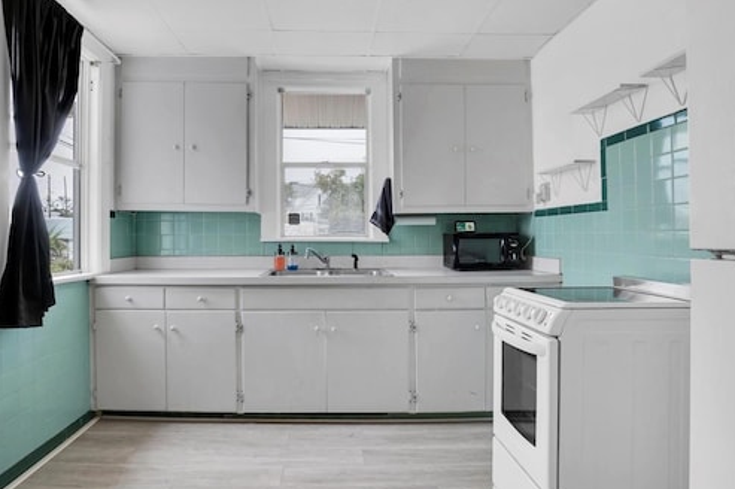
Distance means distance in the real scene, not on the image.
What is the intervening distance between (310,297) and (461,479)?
1.31 m

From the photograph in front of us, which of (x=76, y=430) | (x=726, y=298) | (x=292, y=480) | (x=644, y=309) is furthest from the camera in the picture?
(x=76, y=430)

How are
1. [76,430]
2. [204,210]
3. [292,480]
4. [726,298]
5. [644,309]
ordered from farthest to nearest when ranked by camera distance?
[204,210]
[76,430]
[292,480]
[644,309]
[726,298]

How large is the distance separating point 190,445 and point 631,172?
107 inches

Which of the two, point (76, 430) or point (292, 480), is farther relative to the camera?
point (76, 430)

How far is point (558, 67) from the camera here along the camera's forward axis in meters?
3.16

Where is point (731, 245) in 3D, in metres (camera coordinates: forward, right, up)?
(1.07, 0.75, 0.00)

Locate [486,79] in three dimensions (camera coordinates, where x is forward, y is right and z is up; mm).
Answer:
(3521, 837, 1173)

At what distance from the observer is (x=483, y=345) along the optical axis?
3.20m

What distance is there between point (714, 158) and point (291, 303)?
240 cm

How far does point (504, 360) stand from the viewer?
7.30 feet

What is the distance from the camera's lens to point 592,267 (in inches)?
111

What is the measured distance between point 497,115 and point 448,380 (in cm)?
186

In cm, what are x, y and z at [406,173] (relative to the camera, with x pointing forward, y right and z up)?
(348, 27, 50)

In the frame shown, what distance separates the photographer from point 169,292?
302 cm

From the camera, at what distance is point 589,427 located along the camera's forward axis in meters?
1.78

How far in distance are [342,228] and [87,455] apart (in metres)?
2.22

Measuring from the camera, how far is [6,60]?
2.09 metres

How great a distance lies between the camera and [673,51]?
2.11 m

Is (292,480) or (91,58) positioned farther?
(91,58)

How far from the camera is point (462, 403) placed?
3197 mm

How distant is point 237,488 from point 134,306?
1356 millimetres
